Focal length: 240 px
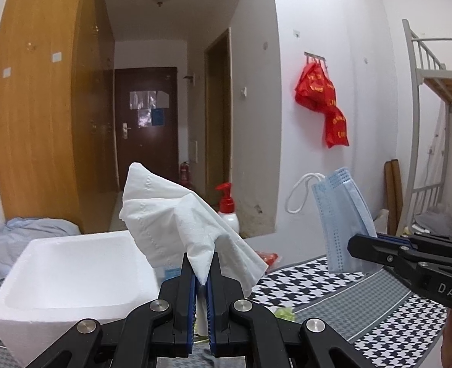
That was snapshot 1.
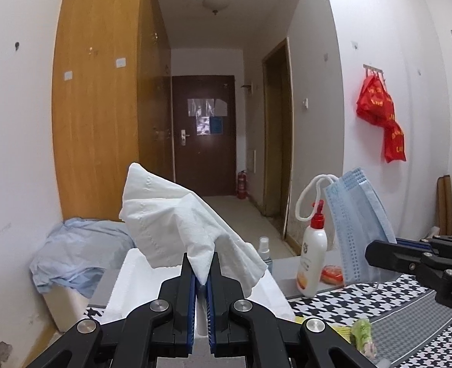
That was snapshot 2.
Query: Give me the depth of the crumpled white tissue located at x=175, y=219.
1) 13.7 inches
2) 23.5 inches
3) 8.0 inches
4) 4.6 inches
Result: 4)
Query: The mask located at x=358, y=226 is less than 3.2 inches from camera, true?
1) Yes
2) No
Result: 2)
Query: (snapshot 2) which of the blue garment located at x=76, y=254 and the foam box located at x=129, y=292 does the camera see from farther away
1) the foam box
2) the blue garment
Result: 2)
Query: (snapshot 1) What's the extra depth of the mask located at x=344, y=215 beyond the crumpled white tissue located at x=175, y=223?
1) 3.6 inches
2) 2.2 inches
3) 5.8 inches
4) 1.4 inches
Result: 2)
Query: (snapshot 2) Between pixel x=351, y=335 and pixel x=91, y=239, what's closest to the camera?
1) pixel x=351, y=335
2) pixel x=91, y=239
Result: 1)
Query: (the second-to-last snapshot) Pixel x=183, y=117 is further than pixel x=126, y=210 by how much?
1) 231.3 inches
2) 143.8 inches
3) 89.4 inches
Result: 2)
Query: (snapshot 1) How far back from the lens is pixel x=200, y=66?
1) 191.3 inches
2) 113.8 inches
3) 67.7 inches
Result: 2)
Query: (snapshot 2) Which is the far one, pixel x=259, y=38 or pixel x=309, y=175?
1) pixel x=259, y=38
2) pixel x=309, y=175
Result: 1)
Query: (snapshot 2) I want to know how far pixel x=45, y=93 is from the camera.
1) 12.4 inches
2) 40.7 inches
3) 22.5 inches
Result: 2)
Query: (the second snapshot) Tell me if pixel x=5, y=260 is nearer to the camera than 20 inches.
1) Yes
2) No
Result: 2)
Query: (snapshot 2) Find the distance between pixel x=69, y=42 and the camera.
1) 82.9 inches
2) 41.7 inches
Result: 2)
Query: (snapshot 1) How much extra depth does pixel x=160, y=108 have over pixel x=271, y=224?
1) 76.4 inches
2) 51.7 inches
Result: 1)
